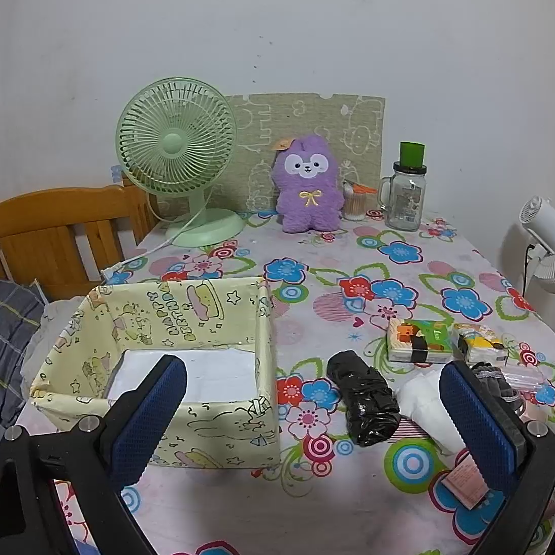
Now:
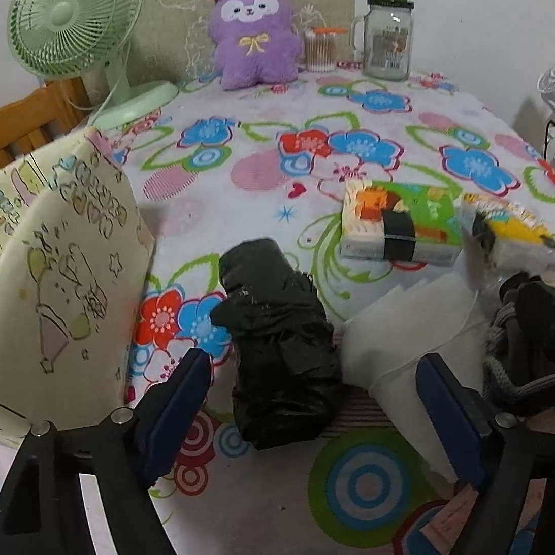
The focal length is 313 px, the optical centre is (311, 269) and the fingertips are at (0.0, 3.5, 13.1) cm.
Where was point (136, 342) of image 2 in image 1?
[278, 403]
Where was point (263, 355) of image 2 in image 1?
[367, 401]
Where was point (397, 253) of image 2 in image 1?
[417, 358]
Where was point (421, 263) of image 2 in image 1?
[430, 363]
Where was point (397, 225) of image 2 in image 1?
[418, 343]
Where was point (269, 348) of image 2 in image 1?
[369, 398]
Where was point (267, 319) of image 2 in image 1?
[365, 386]
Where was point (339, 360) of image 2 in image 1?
[397, 404]
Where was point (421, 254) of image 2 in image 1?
[430, 358]
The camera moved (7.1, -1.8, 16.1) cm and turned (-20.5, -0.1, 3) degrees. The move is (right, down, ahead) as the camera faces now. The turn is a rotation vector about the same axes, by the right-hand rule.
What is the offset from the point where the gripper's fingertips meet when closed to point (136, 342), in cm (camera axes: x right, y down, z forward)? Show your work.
Same point in image 1: (278, 403)
Lens distortion: too large to triangulate
Estimated depth ≈ 15.7 cm
Right of the camera ≈ -10.1 cm
Down from the camera ≈ 4.2 cm
Offset = (right, down, depth) − fingertips = (-10.1, 4.2, 15.7) − (0.0, 3.5, 13.1) = (-10.1, 0.7, 2.6) cm
Between the fingers? no
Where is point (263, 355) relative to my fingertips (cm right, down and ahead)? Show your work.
Same point in image 1: (367, 401)
Lens distortion: small
With the camera's turn undone = (367, 401) rotated by (20.5, 0.1, -3) degrees = (367, 279)
Disparity in x = 367 − 263 = 104 px
Pixels from centre = 367 − 311 = 56 px
Depth = (focal length × move right − pixels from centre × move ahead) / disparity = (313 × 7.1 − 56 × 16.1) / 104 = (2222.3 − 901.6) / 104 = 1320.7 / 104 = 12.7 cm
Right of the camera = (x − centre x) × depth / focal length = (263 − 311) × 12.7 / 313 = -1.9 cm
Down from the camera = (y − centre y) × depth / focal length = (355 − 269) × 12.7 / 313 = 3.5 cm
Offset = (right, down, depth) − fingertips = (-1.9, 3.5, 12.7) − (0.0, 3.5, 13.1) = (-1.9, 0.0, -0.4) cm
Between the fingers? yes
